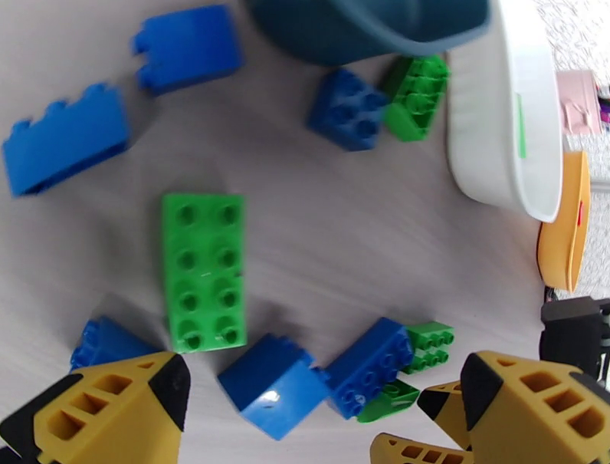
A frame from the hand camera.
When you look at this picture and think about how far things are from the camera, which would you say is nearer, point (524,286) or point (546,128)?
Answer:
Point (546,128) is nearer the lens.
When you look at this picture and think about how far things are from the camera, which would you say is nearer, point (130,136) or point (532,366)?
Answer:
Point (532,366) is nearer the lens.
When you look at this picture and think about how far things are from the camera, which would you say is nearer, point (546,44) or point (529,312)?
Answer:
Point (546,44) is nearer the lens.
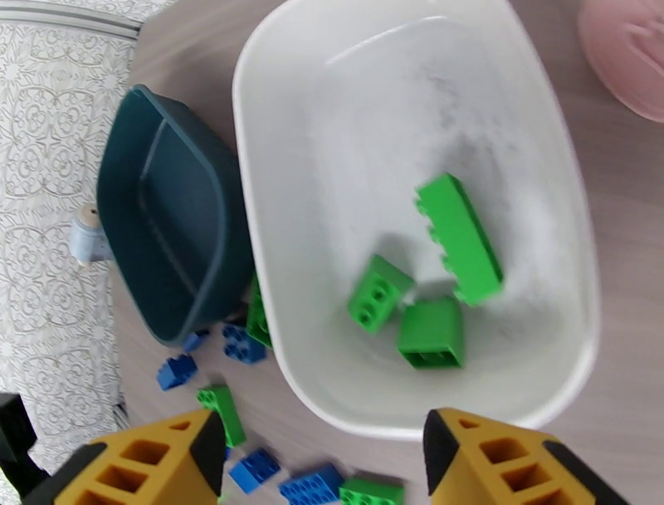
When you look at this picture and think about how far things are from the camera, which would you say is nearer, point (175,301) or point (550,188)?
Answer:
Point (550,188) is nearer the lens.
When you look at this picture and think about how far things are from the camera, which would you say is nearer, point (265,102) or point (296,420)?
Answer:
Point (265,102) is nearer the lens.
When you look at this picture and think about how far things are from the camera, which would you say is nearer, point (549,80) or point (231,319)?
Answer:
Point (549,80) is nearer the lens.
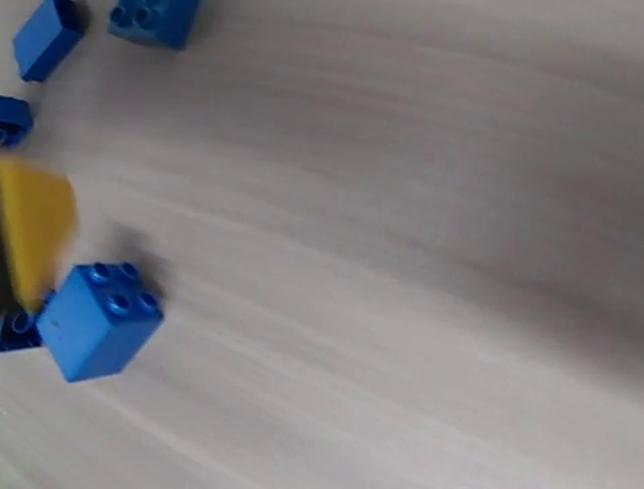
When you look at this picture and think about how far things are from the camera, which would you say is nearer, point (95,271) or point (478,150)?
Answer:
Point (478,150) is nearer the lens.
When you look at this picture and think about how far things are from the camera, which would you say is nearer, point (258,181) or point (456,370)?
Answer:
Point (456,370) is nearer the lens.
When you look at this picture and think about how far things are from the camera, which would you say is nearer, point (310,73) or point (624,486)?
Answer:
Point (624,486) is nearer the lens.
